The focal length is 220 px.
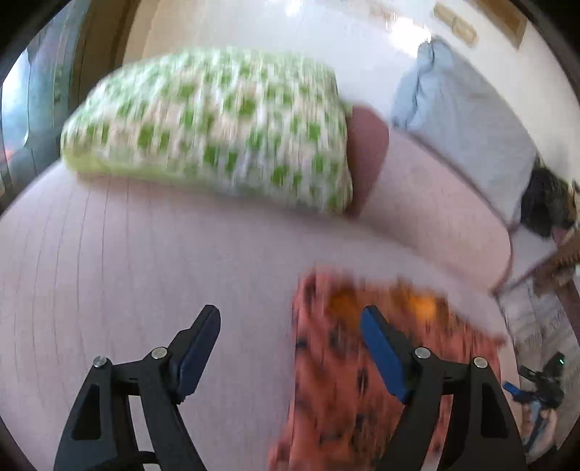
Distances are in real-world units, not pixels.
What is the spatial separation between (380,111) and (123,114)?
0.67 meters

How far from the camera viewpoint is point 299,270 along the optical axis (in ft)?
0.97

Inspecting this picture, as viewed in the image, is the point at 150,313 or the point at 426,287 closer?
the point at 150,313

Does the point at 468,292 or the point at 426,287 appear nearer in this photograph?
the point at 426,287

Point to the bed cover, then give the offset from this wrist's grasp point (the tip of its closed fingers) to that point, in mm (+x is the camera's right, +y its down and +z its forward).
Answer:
(127,272), offset (-179, -7, 67)

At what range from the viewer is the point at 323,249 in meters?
0.35

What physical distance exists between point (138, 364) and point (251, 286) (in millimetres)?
194

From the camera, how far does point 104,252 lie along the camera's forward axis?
0.20 metres

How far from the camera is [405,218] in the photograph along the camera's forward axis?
17.78 inches

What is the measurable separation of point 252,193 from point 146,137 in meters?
0.18

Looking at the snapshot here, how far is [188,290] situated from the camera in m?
0.22

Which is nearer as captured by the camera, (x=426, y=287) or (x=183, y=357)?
(x=183, y=357)

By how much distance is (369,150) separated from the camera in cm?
41.7

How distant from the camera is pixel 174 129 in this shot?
225 mm

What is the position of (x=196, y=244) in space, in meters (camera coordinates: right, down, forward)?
(-0.114, -0.004, 0.259)

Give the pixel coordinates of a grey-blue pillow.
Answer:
(467, 120)

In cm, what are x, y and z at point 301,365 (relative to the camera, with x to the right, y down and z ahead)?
(1.2, 10.5, 17.7)

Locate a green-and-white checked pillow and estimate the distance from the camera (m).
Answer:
[217, 133], 0.246 m

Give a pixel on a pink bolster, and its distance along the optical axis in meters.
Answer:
[435,210], 0.437 meters

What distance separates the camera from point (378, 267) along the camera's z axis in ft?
1.25

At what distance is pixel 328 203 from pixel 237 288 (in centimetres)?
19.1
